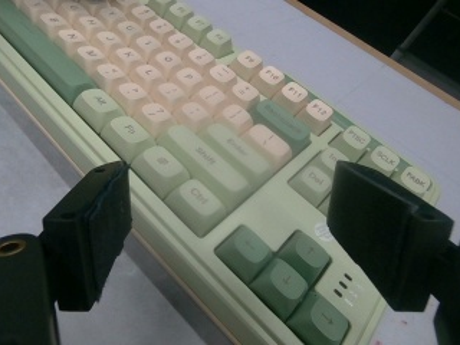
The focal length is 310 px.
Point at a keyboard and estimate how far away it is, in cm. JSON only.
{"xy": [137, 82], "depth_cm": 17.5}
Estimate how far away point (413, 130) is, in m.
0.290
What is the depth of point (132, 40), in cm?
19.9
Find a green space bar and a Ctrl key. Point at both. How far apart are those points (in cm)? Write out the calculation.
Green space bar: pixel (62, 74), depth ≈ 16.0 cm
Ctrl key: pixel (197, 207), depth ≈ 13.0 cm
Gap across the image ≈ 9.6 cm
Depth gap = 16.0 − 13.0 = 3.0 cm
Distance = √(gap across the image² + depth gap²) = √(9.6² + 3.0²) = 10.1 cm
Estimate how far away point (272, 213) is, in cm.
14.6
